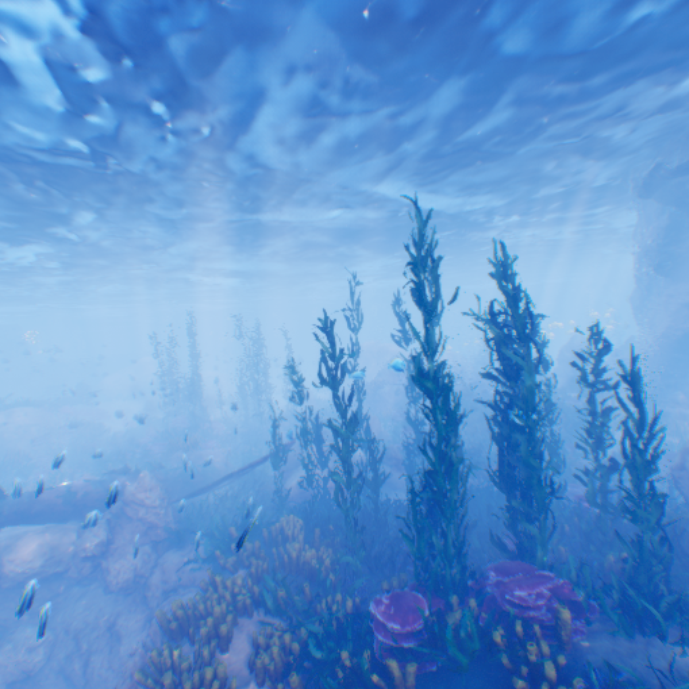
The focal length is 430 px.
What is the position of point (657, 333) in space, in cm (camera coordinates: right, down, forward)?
(1720, -67, 2361)

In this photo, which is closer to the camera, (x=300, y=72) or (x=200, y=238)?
(x=300, y=72)

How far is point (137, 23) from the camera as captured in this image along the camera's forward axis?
8.19 m

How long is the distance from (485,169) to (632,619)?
15.8 meters

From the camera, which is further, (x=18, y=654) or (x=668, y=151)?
(x=668, y=151)

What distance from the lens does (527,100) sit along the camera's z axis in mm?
12335

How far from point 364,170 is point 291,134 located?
4.26 m

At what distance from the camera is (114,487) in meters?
8.17

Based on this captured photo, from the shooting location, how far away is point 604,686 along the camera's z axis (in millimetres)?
6183

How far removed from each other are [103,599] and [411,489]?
39.0 ft

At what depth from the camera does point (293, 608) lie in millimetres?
9494

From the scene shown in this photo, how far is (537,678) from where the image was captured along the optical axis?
259 inches

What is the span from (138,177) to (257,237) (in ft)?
34.5

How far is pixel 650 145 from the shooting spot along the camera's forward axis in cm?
1653

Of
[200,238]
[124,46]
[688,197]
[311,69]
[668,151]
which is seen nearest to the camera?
[124,46]

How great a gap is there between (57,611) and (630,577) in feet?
53.9

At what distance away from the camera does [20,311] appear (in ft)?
172

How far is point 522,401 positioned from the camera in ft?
28.6

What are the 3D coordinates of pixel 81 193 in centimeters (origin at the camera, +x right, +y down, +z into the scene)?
(-1014, -584, 1662)

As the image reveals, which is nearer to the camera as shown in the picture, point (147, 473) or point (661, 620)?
point (661, 620)

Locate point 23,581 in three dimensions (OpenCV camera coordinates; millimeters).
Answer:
(-9938, 7316, 13684)

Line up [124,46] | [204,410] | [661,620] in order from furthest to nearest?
[204,410] → [124,46] → [661,620]

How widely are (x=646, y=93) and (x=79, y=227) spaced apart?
2340cm
